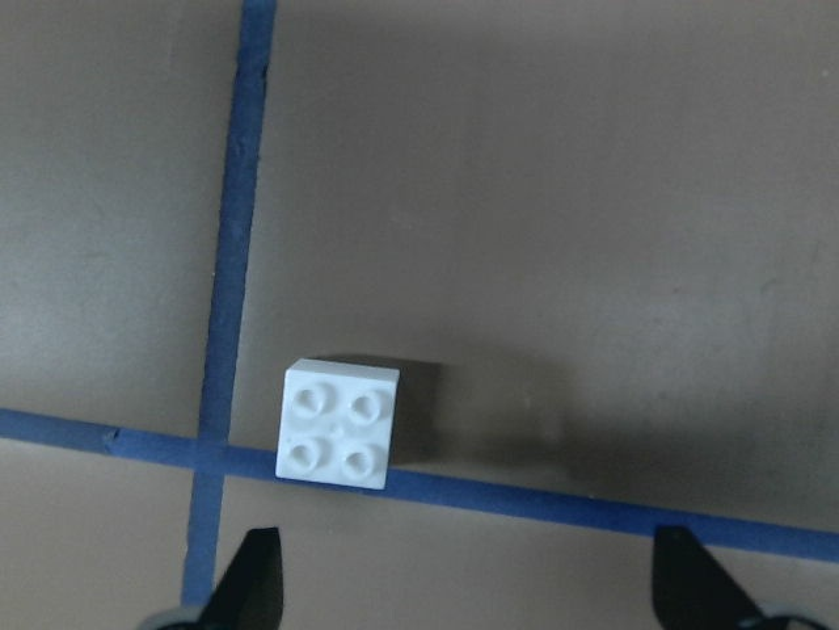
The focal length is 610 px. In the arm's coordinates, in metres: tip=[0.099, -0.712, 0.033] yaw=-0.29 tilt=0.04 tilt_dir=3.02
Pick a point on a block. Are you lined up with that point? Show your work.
Block: at (336, 420)
Where the gripper would land: (465, 482)
Offset right in the image: about -0.038 m
Offset up in the image: about 0.025 m
Image right, in the arm's axes = (cos(yaw), sin(yaw)) = (cos(-0.29), sin(-0.29)) = (0.958, -0.286)
Image up, in the arm's axes = (-sin(yaw), cos(yaw)) = (0.286, 0.958)
Move = offset right * image right + offset up * image up = -0.038 * (0.958, -0.286) + 0.025 * (0.286, 0.958) = (-0.029, 0.035) m
New position = tip + move = (0.099, -0.712) + (-0.029, 0.035) = (0.070, -0.677) m
Length of the move = sqrt((-0.029)^2 + 0.035^2) = 0.045 m
Lined up (within 0.02 m)? 0.045 >= 0.02, so no
